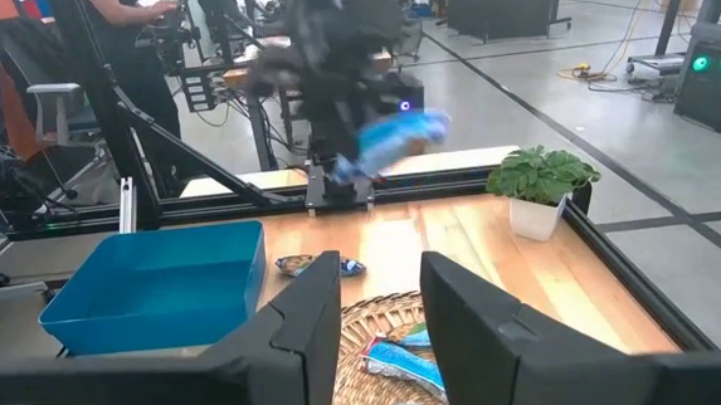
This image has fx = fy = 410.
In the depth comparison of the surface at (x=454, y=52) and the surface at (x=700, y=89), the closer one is the surface at (x=700, y=89).
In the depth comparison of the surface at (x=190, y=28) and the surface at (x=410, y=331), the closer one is the surface at (x=410, y=331).
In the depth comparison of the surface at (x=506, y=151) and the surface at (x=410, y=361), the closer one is the surface at (x=410, y=361).
